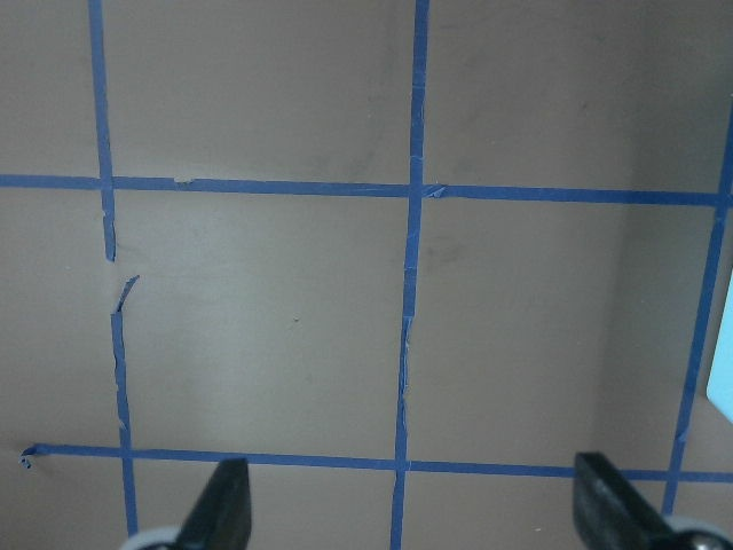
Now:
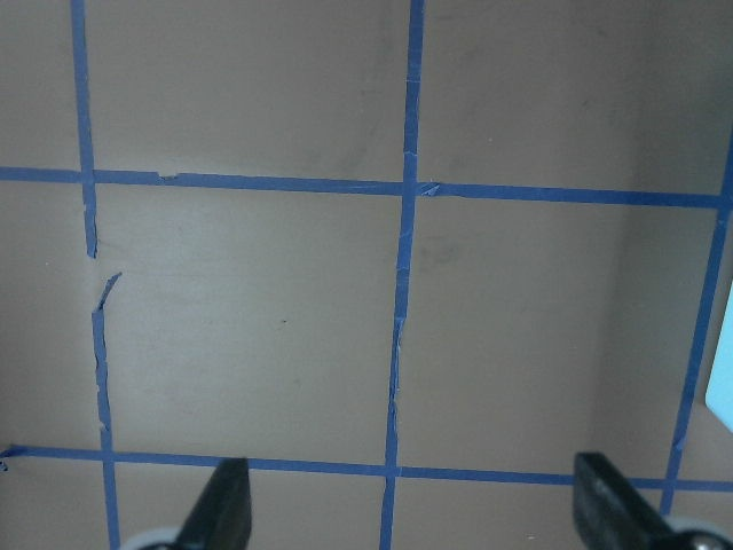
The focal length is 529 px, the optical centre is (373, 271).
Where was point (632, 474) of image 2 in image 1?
[637, 466]
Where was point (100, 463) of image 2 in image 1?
[119, 460]
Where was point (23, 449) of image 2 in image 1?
[45, 447]
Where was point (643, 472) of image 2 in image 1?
[647, 464]
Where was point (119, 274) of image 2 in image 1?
[137, 277]
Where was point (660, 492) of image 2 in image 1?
[664, 483]
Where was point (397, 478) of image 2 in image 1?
[407, 472]
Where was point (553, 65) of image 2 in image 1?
[554, 70]
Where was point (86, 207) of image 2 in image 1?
[105, 213]
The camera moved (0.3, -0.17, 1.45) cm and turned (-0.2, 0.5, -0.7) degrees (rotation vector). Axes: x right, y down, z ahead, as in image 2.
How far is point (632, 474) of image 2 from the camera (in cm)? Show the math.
In image 1: (637, 466)
Lens distortion: small
Without the rotation = (637, 466) rotated by (0.2, -0.5, 0.7) degrees = (629, 466)
Shift in y = 466 - 474 = -8 px, too small to triangulate
Estimated depth ≈ 45.4 cm
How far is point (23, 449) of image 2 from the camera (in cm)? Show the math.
In image 1: (45, 447)
Lens distortion: small
Without the rotation = (45, 447) rotated by (0.2, -0.5, 0.7) degrees = (37, 442)
Shift in x = 37 - 23 = 14 px
Pixels from centre = 37 - 373 = -336 px
Depth = (focal length · move right - pixels from centre · move ahead) / shift = (529 · 0.3 - (-336) · 1.45) / 14 = (158.7 - (-487.2)) / 14 = 645.9 / 14 = 46.1 cm
